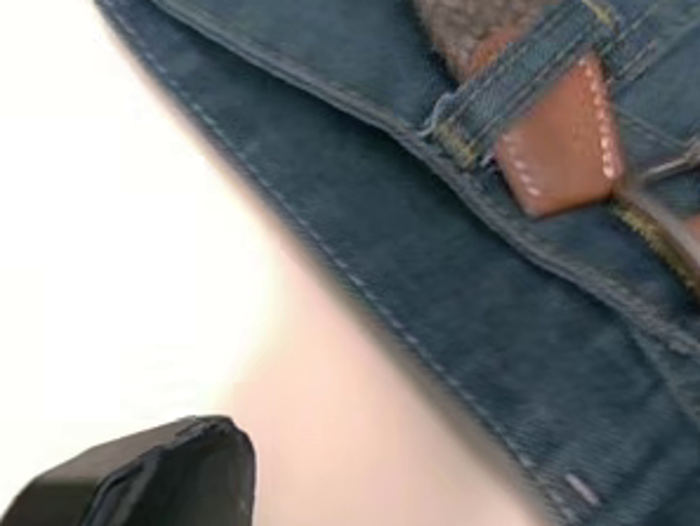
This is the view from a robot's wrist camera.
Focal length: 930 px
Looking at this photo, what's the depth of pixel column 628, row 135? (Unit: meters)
0.171 m
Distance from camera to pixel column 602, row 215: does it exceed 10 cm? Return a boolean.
True
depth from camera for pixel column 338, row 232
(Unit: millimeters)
177 mm
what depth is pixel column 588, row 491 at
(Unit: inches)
5.9 in
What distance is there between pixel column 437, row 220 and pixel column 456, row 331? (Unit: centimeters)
2.1 cm
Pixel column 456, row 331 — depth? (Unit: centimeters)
16.6 cm
